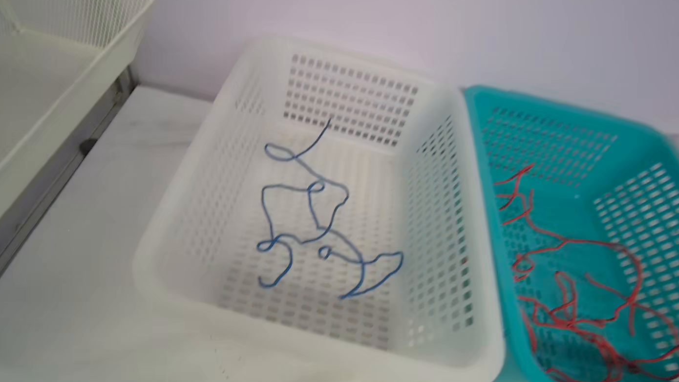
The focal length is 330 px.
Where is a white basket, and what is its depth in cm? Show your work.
Pixel: (421, 329)
Opposite edges: (182, 162), (490, 250)
Size in pixels = sqrt((490 - 182)**2 + (250 - 162)**2) = 320 px
Physical size ~ 26.3 cm
Depth = focal length * physical size / size in pixels = 330 * 26.3 / 320 = 27.1 cm
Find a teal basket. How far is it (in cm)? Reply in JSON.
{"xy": [609, 179], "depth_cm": 44.8}
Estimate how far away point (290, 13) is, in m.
0.41
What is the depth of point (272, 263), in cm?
35.0
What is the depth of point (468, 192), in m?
0.31
